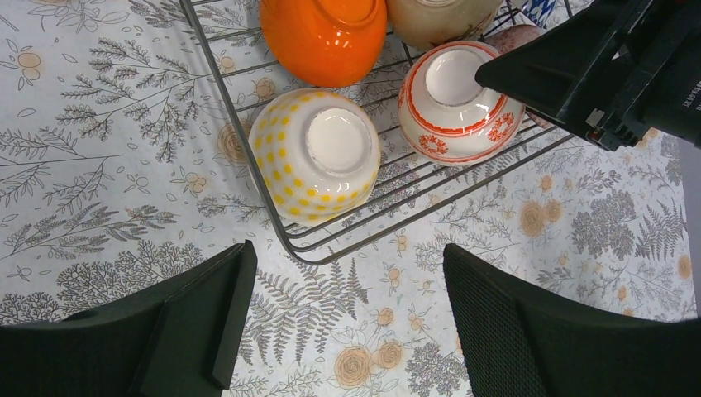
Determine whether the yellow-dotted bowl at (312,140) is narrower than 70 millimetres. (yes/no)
no
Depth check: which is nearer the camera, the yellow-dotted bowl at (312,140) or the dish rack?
the yellow-dotted bowl
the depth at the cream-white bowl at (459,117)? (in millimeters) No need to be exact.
281 millimetres
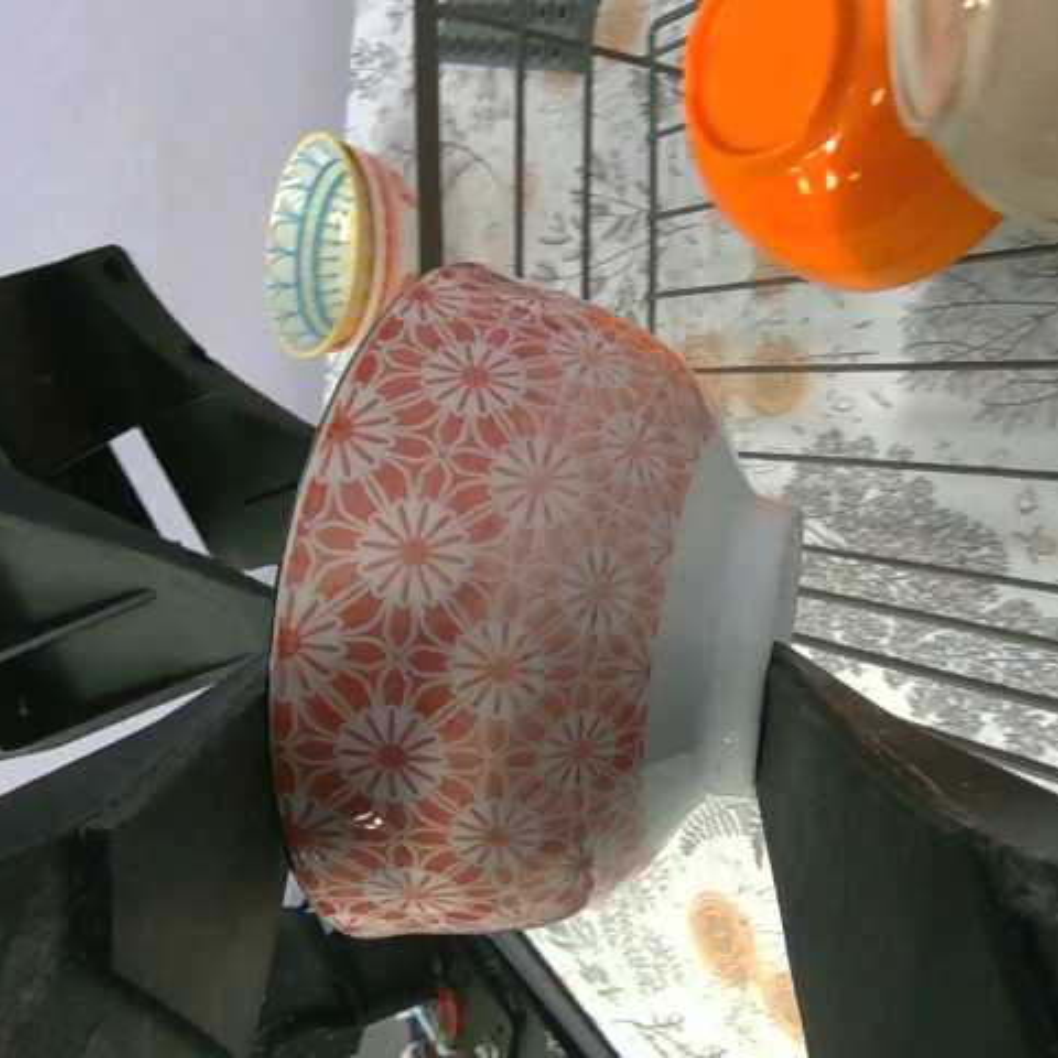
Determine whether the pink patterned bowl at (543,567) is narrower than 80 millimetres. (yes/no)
yes
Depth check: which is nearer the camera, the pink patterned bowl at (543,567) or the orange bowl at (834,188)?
the pink patterned bowl
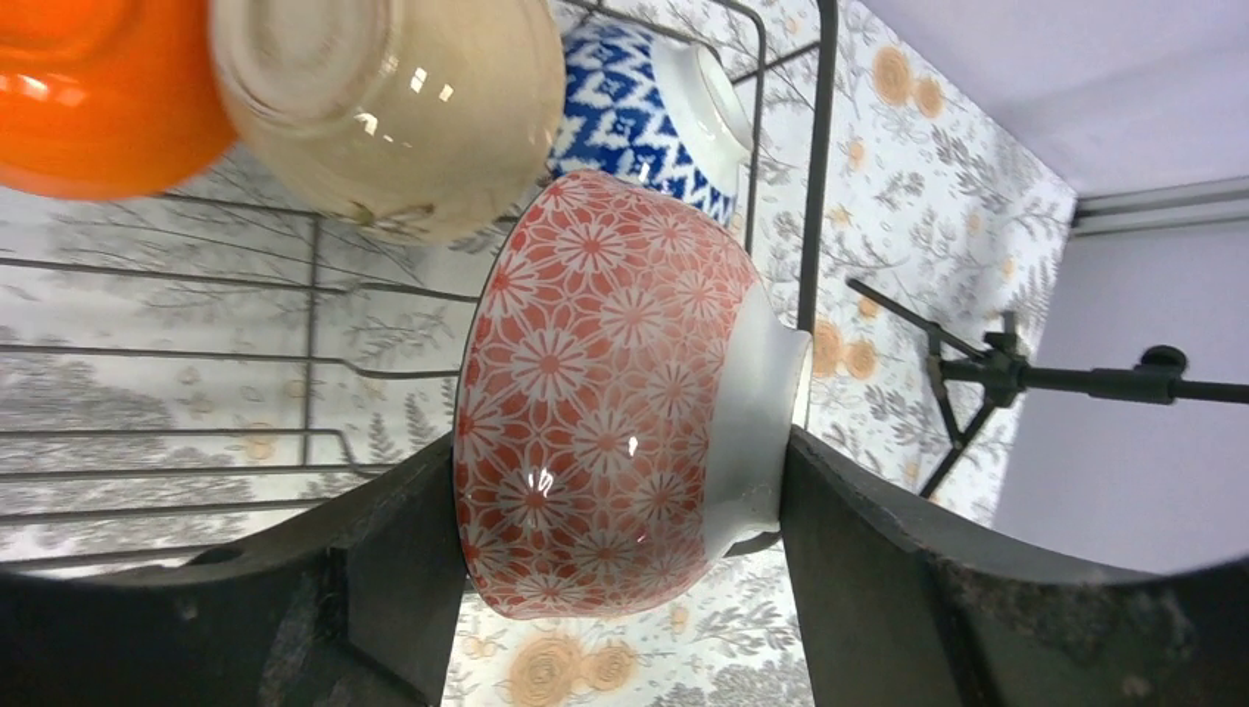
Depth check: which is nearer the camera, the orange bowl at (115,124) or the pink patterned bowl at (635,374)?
the pink patterned bowl
